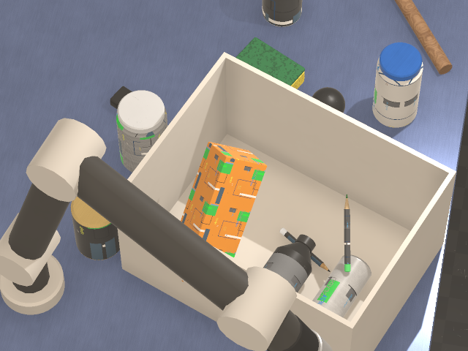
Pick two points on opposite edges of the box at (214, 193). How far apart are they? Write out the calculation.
True size ≈ 9.6 cm
Edge pixels: (193, 186), (252, 207)
Size in the image = √((252 - 193)² + (207 - 186)²) = 63 px
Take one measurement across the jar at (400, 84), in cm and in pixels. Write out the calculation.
True size ≈ 7.1 cm
Edge pixels: (375, 81), (420, 88)
Size in the image = √((420 - 375)² + (88 - 81)²) = 46 px
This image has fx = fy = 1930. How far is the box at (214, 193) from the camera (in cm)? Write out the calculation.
Distance = focal length × true size / size in the image = 1930 × 9.6 / 63 = 294.1 cm
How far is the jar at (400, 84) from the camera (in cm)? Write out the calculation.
Distance = focal length × true size / size in the image = 1930 × 7.1 / 46 = 297.9 cm
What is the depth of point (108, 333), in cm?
292.8
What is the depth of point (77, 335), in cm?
292.6
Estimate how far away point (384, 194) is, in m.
2.971
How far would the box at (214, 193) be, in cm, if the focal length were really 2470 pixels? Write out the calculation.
Distance = focal length × true size / size in the image = 2470 × 9.6 / 63 = 376.4 cm
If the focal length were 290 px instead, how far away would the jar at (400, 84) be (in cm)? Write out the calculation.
Distance = focal length × true size / size in the image = 290 × 7.1 / 46 = 44.8 cm
